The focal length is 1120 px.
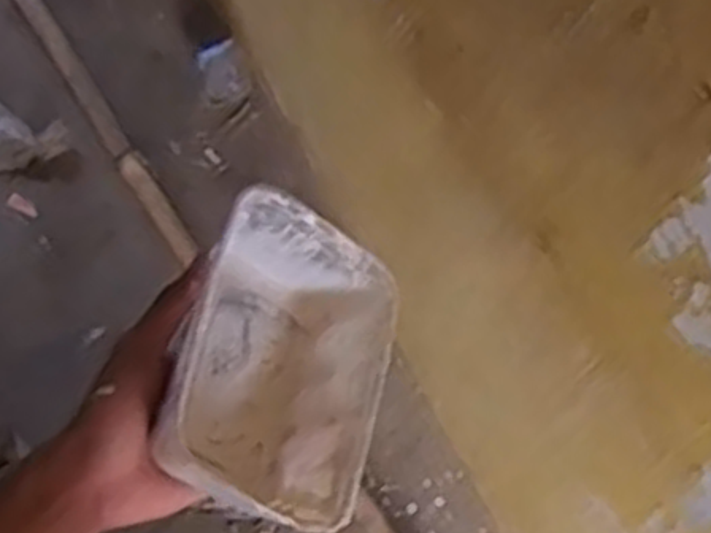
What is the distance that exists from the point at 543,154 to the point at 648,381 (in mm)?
219

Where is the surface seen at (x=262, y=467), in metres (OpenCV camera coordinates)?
(-0.052, 0.112, 0.614)

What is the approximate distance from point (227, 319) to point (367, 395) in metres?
0.090

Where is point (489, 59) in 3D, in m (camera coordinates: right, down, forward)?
(0.120, -0.184, 1.033)

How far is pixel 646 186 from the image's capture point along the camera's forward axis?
0.853 metres

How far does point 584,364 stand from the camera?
3.572ft

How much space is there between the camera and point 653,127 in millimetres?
815

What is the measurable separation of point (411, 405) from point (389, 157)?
412 mm

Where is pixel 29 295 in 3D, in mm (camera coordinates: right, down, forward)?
(-489, 45, 1669)

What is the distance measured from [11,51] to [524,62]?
1.080 metres

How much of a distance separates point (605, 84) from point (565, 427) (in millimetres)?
450

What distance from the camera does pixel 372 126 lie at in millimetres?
1360

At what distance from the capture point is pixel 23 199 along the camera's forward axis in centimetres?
170.1

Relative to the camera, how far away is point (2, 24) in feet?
5.906

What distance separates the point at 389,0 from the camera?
3.860ft

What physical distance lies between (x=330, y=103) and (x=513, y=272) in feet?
1.415

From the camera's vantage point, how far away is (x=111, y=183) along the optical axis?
171.8 centimetres

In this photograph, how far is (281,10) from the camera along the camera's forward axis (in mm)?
1459
